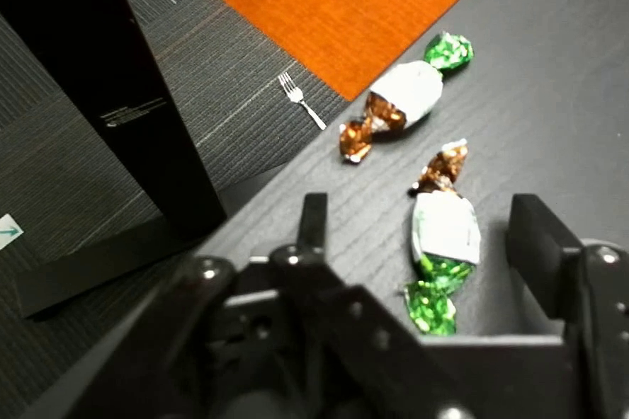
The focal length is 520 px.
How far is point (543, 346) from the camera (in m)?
0.096
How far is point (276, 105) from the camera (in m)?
1.060
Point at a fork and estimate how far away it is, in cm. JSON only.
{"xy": [294, 94], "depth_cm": 107.2}
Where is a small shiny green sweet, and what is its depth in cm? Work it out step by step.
Pixel: (448, 53)
Edges: (434, 38), (461, 65)
Apparent size = √((461 − 434)² + (65 − 38)²) = 38 px
Real size ≈ 1.5 cm
Distance = focal length × real size ÷ apparent size = 520 × 1.5 ÷ 38 = 20.5 cm
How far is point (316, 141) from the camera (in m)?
0.185
